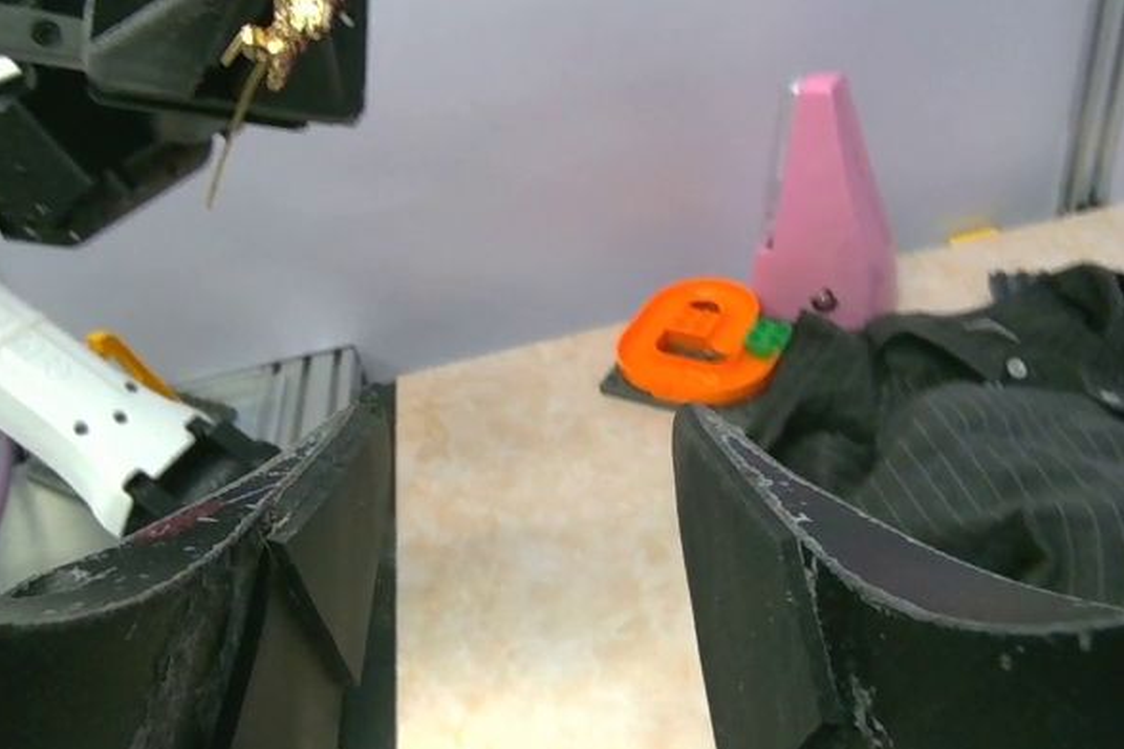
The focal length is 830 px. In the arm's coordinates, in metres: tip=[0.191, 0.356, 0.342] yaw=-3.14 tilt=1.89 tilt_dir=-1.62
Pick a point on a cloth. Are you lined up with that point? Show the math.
Cloth: pixel (1079, 432)
Spot straight below the gripper: below the image
Gap right in the image ~ 0.253 m
Gap up in the image ~ 0.215 m
Image right, in the arm's axes = (cos(yaw), sin(yaw)) = (cos(-3.14), sin(-3.14)) = (-1.000, -0.002)
Image up, in the arm's axes = (-sin(yaw), cos(yaw)) = (0.002, -1.000)
Move = gap right * image right + gap up * image up = 0.253 * (-1.000, -0.002) + 0.215 * (0.002, -1.000) = (-0.253, -0.216) m
Goal = tip + move = (0.191, 0.356) + (-0.253, -0.216) = (-0.062, 0.140) m
Length of the move = sqrt((-0.253)**2 + (-0.216)**2) = 0.333 m
Lined up (within 0.02 m)? 0.333 >= 0.02, so no
